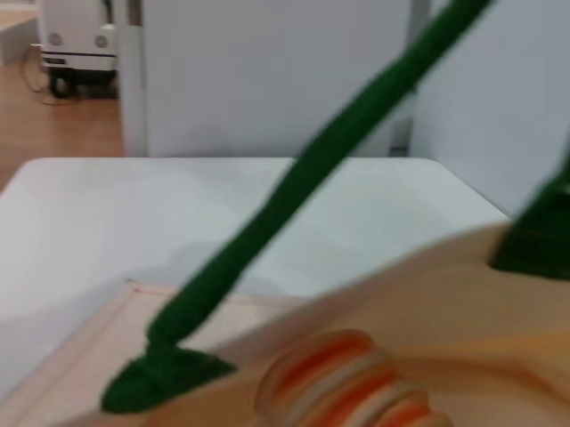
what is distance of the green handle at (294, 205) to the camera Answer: 20.0 cm
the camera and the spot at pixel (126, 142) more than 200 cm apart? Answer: nope
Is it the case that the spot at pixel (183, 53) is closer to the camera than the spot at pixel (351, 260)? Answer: nope
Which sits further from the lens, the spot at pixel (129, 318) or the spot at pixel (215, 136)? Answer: the spot at pixel (215, 136)
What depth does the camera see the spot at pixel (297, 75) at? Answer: 77.9 cm
